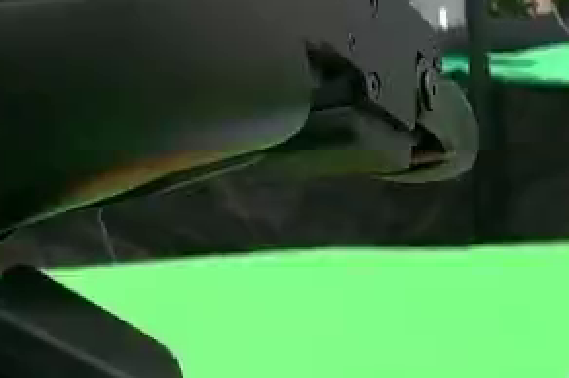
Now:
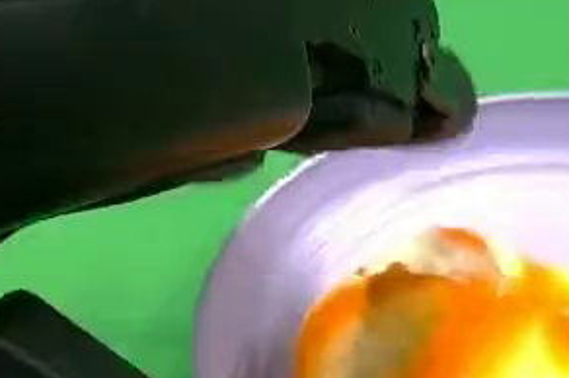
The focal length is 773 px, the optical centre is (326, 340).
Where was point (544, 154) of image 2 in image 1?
out of view
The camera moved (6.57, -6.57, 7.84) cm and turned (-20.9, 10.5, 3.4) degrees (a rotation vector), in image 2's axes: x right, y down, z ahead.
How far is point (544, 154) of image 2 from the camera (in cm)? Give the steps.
In image 1: out of view, so can't triangulate
Estimated depth ≈ 26.2 cm
